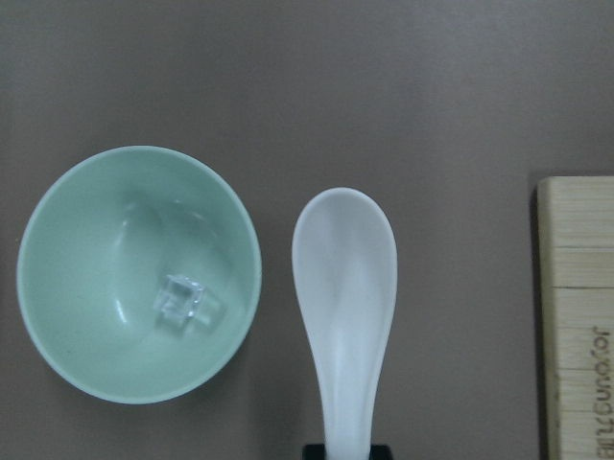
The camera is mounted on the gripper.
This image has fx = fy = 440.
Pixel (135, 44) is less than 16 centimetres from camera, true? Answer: no
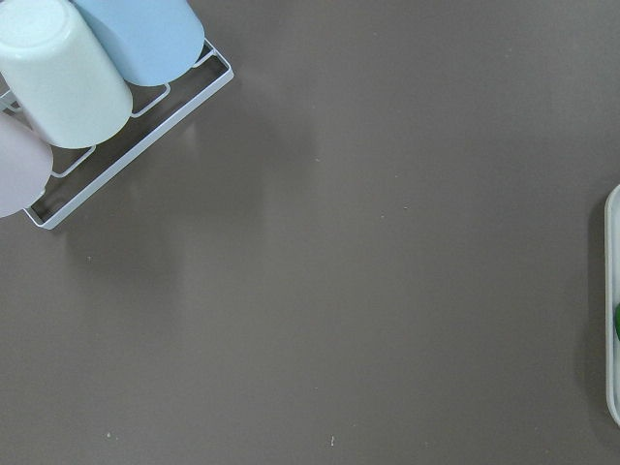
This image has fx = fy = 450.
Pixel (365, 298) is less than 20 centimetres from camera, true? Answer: no
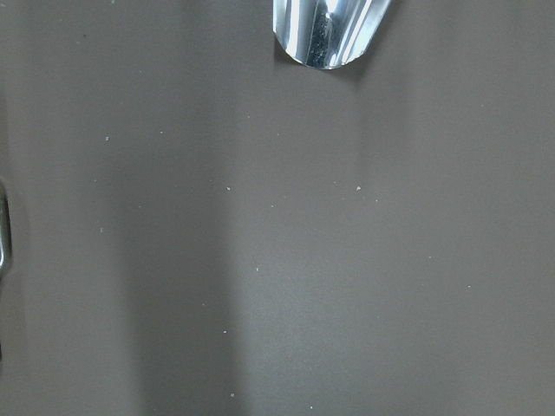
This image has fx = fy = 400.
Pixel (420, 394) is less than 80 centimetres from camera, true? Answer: yes
